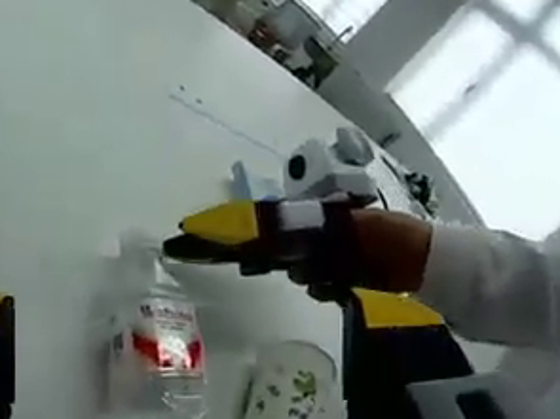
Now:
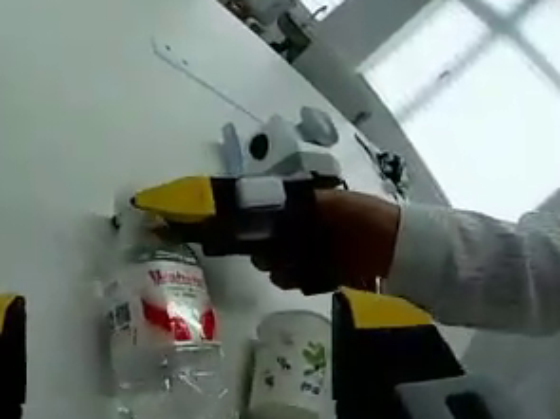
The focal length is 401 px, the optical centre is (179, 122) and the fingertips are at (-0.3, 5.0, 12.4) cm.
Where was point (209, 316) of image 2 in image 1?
[195, 346]
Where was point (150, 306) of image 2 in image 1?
[140, 337]
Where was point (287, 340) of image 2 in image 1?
[279, 369]
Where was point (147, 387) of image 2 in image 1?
[140, 407]
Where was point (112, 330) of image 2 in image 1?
[110, 357]
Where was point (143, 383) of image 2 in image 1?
[136, 404]
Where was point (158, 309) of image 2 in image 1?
[147, 340]
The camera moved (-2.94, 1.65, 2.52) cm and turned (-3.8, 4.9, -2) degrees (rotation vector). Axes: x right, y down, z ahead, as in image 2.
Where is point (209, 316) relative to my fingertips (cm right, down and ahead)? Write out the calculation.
Match in image 1: (195, 346)
Lens distortion: large, but it mostly cancels out here
Without the rotation = (195, 346) rotated by (3.8, -4.9, 2) degrees = (154, 312)
Shift in x = 154 - 209 = -55 px
Pixels from centre = 154 - 179 = -25 px
Depth = (focal length · move right - pixels from centre · move ahead) / shift = (401 · (-2.94) - (-25) · 2.52) / (-55) = (-1178.94 - (-63)) / (-55) = -1115.94 / (-55) = 20.3 cm
Right of the camera ≈ 1.7 cm
Down from the camera ≈ 10.7 cm
From the fingertips = (right, down, depth) - fingertips = (1.7, 10.7, 20.3) - (-0.3, 5.0, 12.4) = (2.0, 5.7, 7.9) cm
Would closing now pinch that exact spot? no
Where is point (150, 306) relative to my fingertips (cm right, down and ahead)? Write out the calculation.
Match in image 1: (140, 337)
Lens distortion: too large to triangulate
Estimated depth ≈ 18.5 cm
Right of the camera ≈ -1.4 cm
Down from the camera ≈ 9.2 cm
From the fingertips = (right, down, depth) - fingertips = (-1.4, 9.2, 18.5) - (-0.3, 5.0, 12.4) = (-1.1, 4.2, 6.1) cm
Would closing now pinch that exact spot? no
